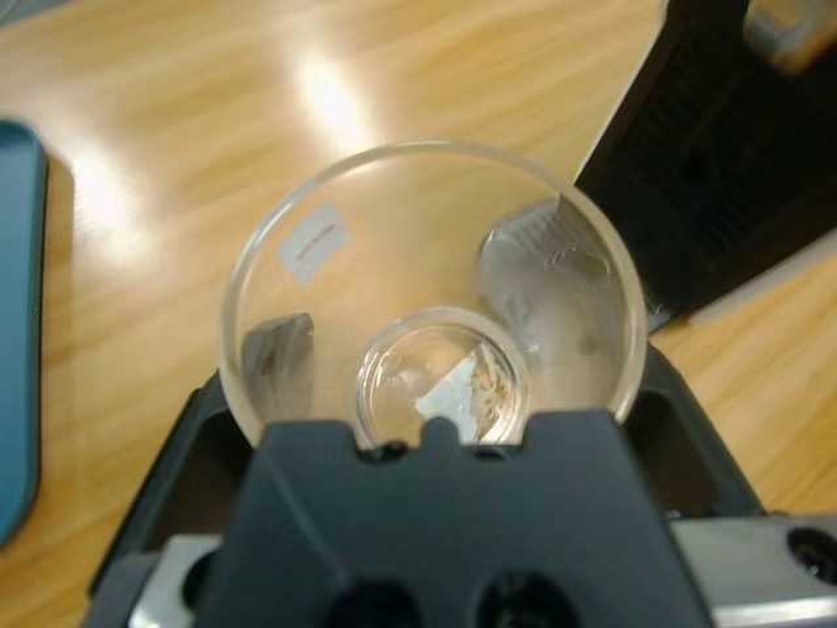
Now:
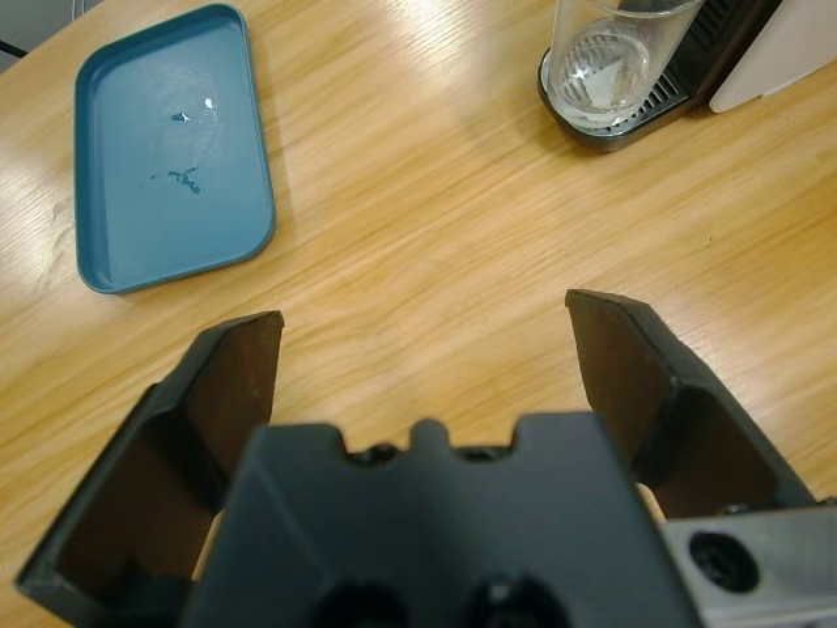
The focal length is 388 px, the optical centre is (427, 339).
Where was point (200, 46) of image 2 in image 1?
out of view
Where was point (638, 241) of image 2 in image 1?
hidden
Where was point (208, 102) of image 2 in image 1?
out of view
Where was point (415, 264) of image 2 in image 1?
hidden
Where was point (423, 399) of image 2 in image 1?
out of view
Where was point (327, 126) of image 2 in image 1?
[156, 313]
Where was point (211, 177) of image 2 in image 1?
out of view
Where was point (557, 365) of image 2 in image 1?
out of view
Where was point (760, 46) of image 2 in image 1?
[786, 275]
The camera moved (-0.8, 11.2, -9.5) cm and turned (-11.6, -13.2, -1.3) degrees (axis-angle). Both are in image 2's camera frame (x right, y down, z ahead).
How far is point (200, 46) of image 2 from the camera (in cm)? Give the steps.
In image 1: out of view, so can't triangulate
Depth by eye: about 33.2 cm
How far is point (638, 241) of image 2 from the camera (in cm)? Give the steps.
In image 1: hidden, so can't triangulate
Depth by eye: about 26.3 cm
